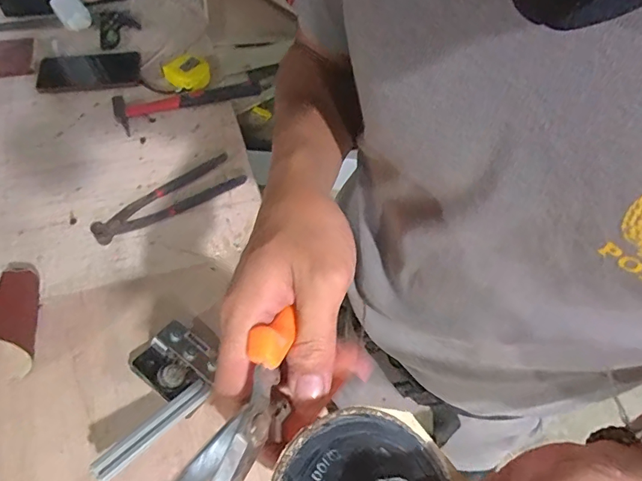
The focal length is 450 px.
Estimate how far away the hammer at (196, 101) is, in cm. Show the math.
Opposite edges: (112, 107), (264, 89)
Actual size across the view ≈ 24.5 cm
Size in the image = √((264 - 112)² + (107 - 89)²) = 153 px
Distance = focal length · actual size / size in the image = 450 · 24.5 / 153 = 72.1 cm
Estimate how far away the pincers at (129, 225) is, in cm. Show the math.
Opposite edges: (102, 245), (242, 175)
Actual size across the view ≈ 21.9 cm
Size in the image = √((242 - 102)² + (245 - 175)²) = 157 px
Distance = focal length · actual size / size in the image = 450 · 21.9 / 157 = 62.8 cm
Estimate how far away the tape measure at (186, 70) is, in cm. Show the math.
Opposite edges: (161, 71), (210, 71)
Actual size across the view ≈ 8.1 cm
Size in the image = 210 - 161 = 49 px
Distance = focal length · actual size / size in the image = 450 · 8.1 / 49 = 74.4 cm
